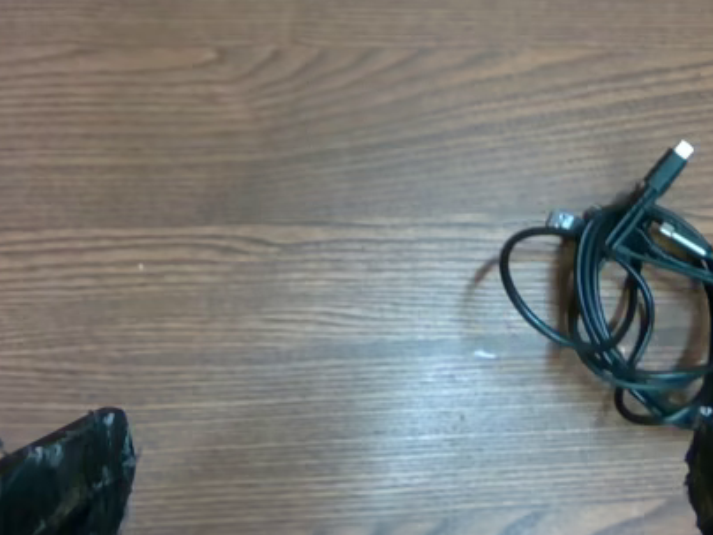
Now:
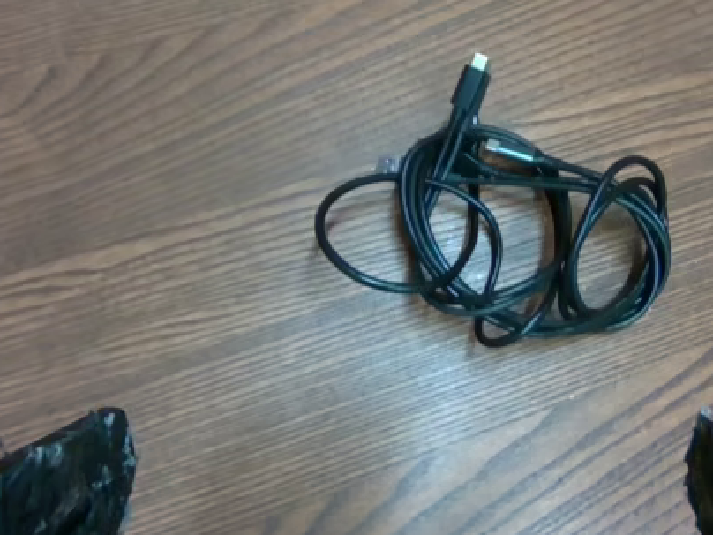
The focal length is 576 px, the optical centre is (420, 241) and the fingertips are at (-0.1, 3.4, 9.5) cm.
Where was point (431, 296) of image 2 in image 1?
[588, 357]
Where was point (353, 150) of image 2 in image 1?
[529, 197]
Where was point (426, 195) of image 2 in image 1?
[599, 260]
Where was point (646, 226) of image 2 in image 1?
out of view
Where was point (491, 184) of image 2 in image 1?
[654, 265]
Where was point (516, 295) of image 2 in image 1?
[668, 381]
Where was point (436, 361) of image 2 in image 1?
[567, 419]
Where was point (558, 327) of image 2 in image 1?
[694, 421]
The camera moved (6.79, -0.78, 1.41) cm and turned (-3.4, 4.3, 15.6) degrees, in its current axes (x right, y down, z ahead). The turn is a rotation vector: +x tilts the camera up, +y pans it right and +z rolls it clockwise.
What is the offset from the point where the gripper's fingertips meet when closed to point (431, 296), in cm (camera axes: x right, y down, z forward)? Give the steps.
Same point in image 1: (588, 357)
Lens distortion: small
With the camera's turn undone = (588, 357) rotated by (3.4, -4.3, -15.6) degrees = (561, 278)
Disparity in x = 561 - 431 = 130 px
Pixels from centre = 561 - 420 = 141 px
Depth = (focal length * move right - pixels from centre * move ahead) / disparity = (576 * 6.79 - 141 * 1.41) / 130 = (3911.04 - 198.81) / 130 = 3712.23 / 130 = 28.6 cm
Right of the camera = (x - centre x) * depth / focal length = (431 - 420) * 28.6 / 576 = 0.5 cm
Down from the camera = (y - centre y) * depth / focal length = (296 - 241) * 28.6 / 576 = 2.7 cm
From the fingertips = (right, down, depth) - fingertips = (0.5, 2.7, 28.6) - (-0.1, 3.4, 9.5) = (0.6, -0.7, 19.1) cm
Between the fingers? no
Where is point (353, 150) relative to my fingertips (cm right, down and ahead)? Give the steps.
Same point in image 1: (529, 197)
Lens distortion: small
With the camera's turn undone = (529, 197) rotated by (3.4, -4.3, -15.6) degrees = (466, 142)
Disparity in x = 466 - 353 = 113 px
Pixels from centre = 466 - 420 = 46 px
Depth = (focal length * move right - pixels from centre * move ahead) / disparity = (576 * 6.79 - 46 * 1.41) / 113 = (3911.04 - 64.86) / 113 = 3846.18 / 113 = 34.0 cm
Right of the camera = (x - centre x) * depth / focal length = (353 - 420) * 34.0 / 576 = -4.0 cm
Down from the camera = (y - centre y) * depth / focal length = (150 - 241) * 34.0 / 576 = -5.4 cm
From the fingertips = (right, down, depth) - fingertips = (-4.0, -5.4, 34.0) - (-0.1, 3.4, 9.5) = (-3.9, -8.8, 24.5) cm
Between the fingers? no
